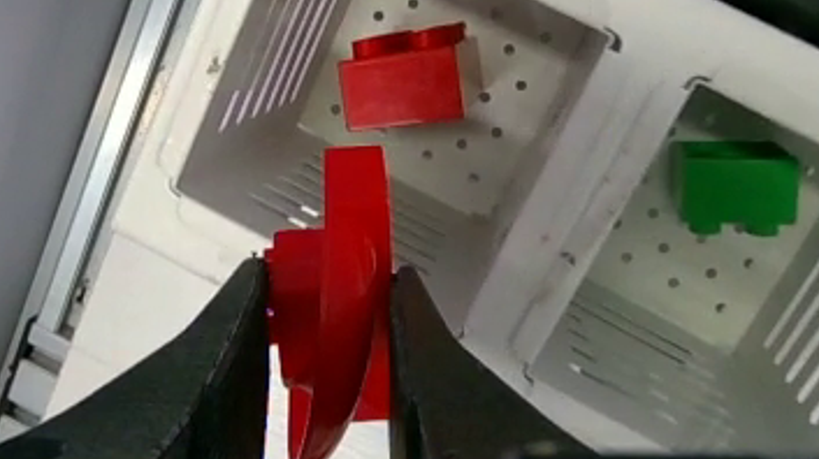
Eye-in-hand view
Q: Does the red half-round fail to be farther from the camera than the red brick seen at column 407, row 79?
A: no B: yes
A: B: yes
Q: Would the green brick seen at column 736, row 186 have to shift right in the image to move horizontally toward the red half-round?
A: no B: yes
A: A: no
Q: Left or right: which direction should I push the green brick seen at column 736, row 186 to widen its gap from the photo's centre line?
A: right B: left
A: A: right
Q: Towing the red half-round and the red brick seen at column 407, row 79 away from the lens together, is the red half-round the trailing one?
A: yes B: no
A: A: yes
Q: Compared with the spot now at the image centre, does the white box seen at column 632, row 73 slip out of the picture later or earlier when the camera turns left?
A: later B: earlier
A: B: earlier
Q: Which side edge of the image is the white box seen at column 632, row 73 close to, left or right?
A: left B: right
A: B: right
